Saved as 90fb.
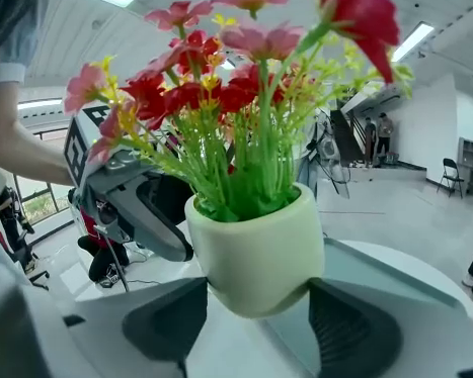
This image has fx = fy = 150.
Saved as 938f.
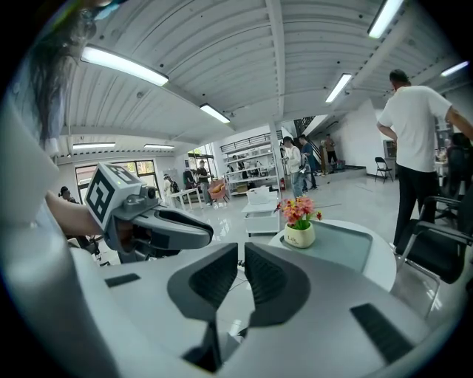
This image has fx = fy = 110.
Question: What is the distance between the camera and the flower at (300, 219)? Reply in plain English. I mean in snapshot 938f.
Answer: The camera is 37.9 centimetres from the flower at (300, 219).

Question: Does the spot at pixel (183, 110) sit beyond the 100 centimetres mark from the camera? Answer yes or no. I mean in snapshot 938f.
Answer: Yes

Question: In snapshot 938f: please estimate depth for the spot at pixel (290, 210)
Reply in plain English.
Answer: 39.0 centimetres, roughly.

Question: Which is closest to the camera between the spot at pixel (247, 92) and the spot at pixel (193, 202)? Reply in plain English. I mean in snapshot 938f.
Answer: the spot at pixel (247, 92)

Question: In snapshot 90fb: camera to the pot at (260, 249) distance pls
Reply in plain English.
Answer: That's 7.1 centimetres.

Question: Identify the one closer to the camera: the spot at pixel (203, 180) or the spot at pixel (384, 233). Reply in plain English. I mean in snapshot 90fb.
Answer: The spot at pixel (203, 180), by the look of it.

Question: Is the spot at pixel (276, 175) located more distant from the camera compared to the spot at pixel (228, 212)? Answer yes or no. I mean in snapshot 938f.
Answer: Yes

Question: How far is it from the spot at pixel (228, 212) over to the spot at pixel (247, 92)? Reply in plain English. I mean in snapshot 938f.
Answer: Approximately 309.1 centimetres.

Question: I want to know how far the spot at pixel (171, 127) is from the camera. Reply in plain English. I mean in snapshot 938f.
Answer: Around 301.0 centimetres.

